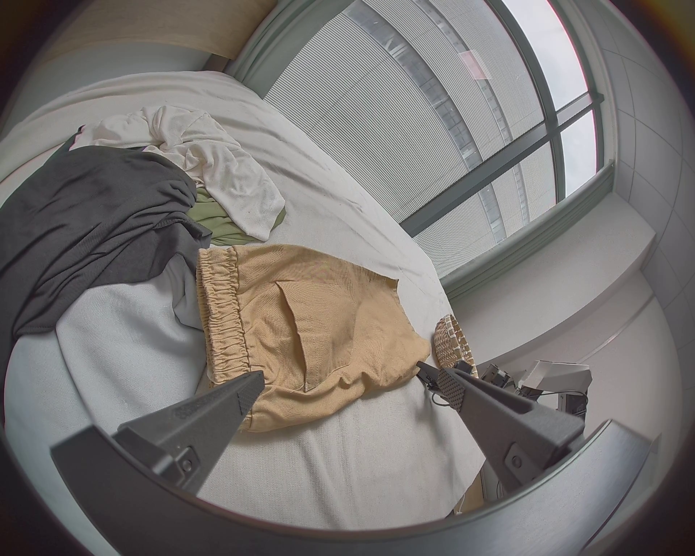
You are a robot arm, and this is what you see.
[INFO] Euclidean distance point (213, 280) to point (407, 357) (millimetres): 351
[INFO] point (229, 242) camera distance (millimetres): 227
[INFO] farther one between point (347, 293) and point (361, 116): point (361, 116)
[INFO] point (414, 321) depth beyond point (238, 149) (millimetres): 300
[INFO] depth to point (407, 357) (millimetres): 348
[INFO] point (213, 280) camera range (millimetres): 133
